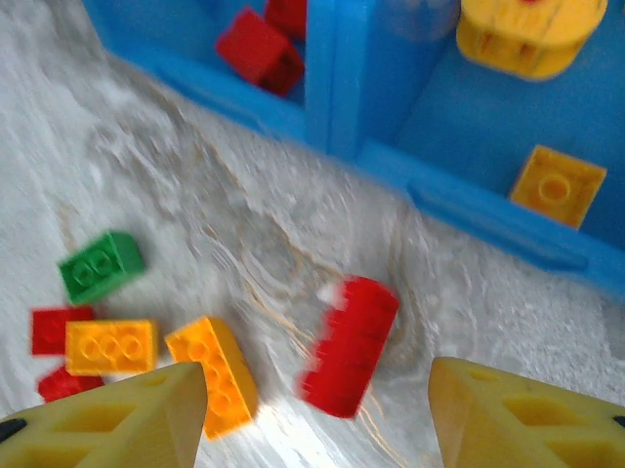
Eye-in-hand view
How much should the claw move across and up or down to aim at the bright blue tray at (445, 129)? Measure in millimetres.

right 73mm; up 35mm

What distance along the pointing axis separates the jaws from the orange-yellow brick at (207, 341)? Measure in millimetres.

about 105mm

how far is the hand from the rectangular red block at (49, 322) at the finger tips
Measure in millimetres.

about 240mm

The orange-yellow brick at (207, 341) right of the gripper?

no

How far to go forward till I'm level with the bright blue tray at (445, 129)? Measure in millimetres.

about 148mm

